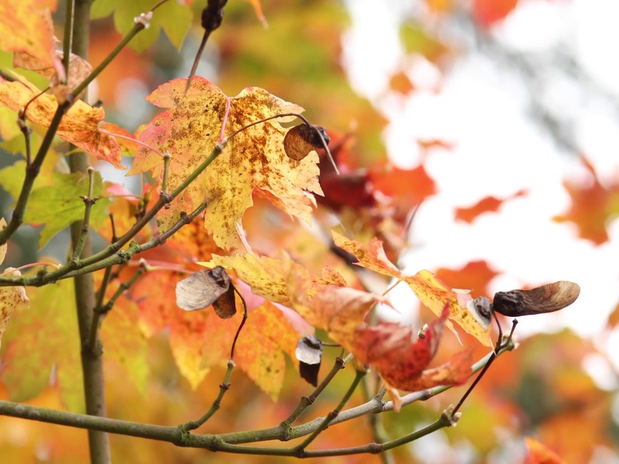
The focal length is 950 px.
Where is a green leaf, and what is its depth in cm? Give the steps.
Position in the image: (46, 347)
Endpoints: (35, 396), (50, 285)
Span in pixels = sqrt((50 - 35)**2 + (396 - 285)**2) = 112 px
Real span ~ 4.9 cm
Depth = focal length * real span / span in pixels = 950 * 4.9 / 112 = 41.6 cm
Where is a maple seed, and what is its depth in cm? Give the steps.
Position in the image: (536, 299)
Endpoints: (492, 306), (578, 291)
Span in pixels = sqrt((578 - 492)**2 + (306 - 291)**2) = 87 px
Real span ~ 2.7 cm
Depth = focal length * real span / span in pixels = 950 * 2.7 / 87 = 29.5 cm
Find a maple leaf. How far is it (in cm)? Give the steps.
Position in the image: (232, 164)
Endpoints: (147, 99), (311, 210)
Span in pixels = sqrt((311 - 147)**2 + (210 - 99)**2) = 198 px
Real span ~ 6.8 cm
Depth = focal length * real span / span in pixels = 950 * 6.8 / 198 = 32.6 cm
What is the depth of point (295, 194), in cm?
32.6
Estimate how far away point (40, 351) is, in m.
0.414
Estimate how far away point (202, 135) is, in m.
0.331
